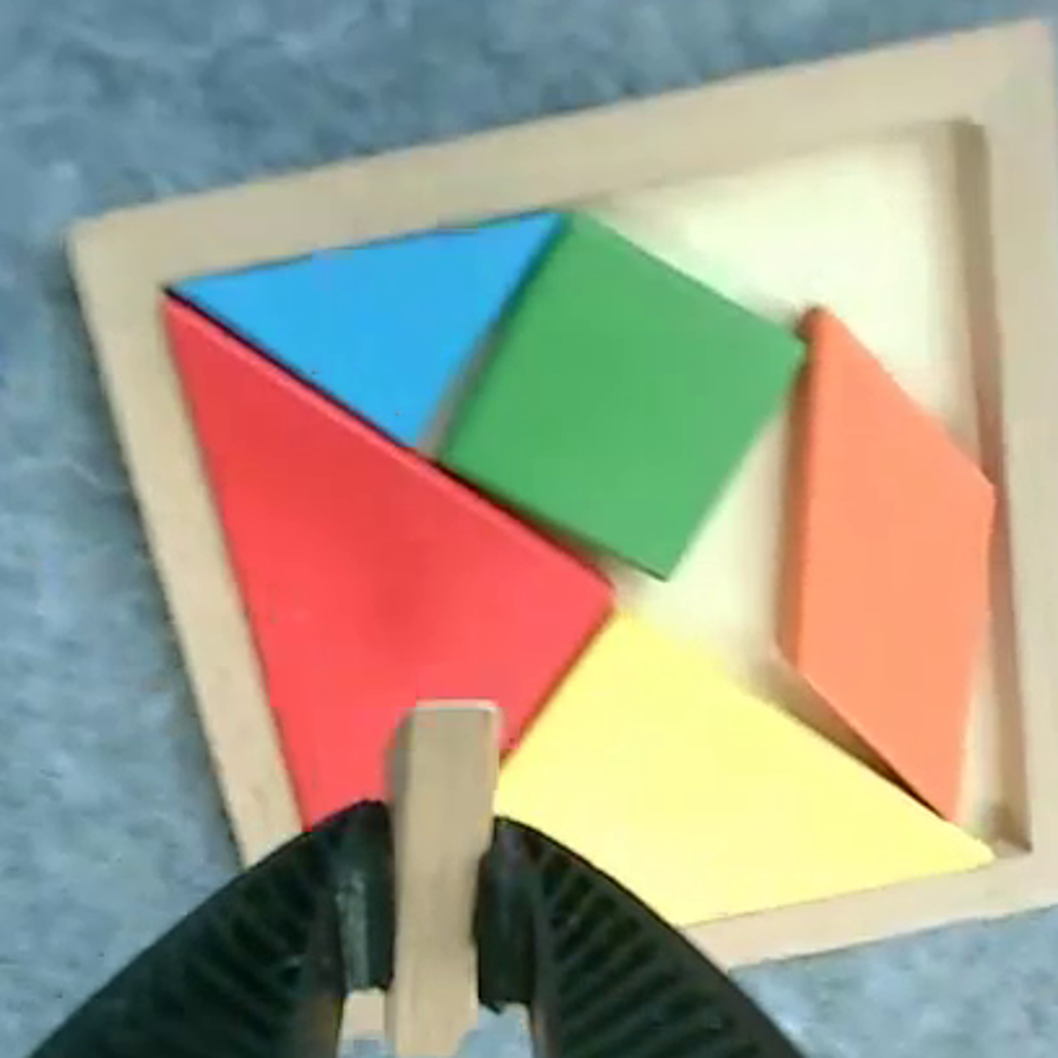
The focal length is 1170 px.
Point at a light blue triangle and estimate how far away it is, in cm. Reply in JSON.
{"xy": [378, 297], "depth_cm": 14.4}
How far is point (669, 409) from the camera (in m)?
0.148
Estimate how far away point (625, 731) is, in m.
0.160
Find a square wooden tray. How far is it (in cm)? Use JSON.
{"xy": [557, 172], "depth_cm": 14.2}
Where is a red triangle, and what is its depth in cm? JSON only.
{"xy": [378, 573], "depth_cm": 15.4}
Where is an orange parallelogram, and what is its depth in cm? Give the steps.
Location: (890, 560)
Endpoints: (782, 557), (992, 572)
Size in pixels = √((992 − 782)² + (572 − 557)²) = 211 px
Actual size ≈ 2.8 cm
Distance = focal length × actual size ÷ size in pixels = 1170 × 2.8 ÷ 211 = 15.5 cm
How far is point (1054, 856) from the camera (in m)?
0.170
